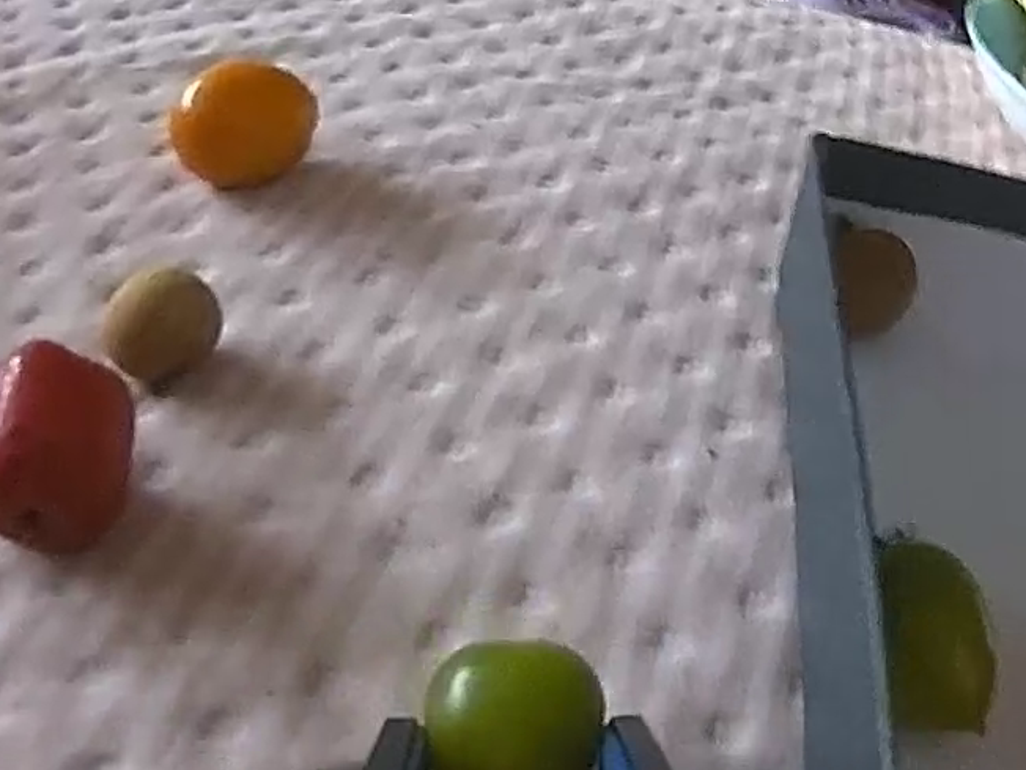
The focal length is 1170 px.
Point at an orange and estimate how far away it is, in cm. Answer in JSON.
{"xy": [246, 123], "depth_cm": 27.8}
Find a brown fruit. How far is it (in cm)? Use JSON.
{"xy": [875, 277], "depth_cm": 26.2}
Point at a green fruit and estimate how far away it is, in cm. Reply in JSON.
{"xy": [509, 761], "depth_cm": 14.3}
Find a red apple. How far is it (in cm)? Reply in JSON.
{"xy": [44, 446], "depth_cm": 18.7}
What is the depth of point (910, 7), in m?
1.501
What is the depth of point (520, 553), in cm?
21.2
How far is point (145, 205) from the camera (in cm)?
28.1
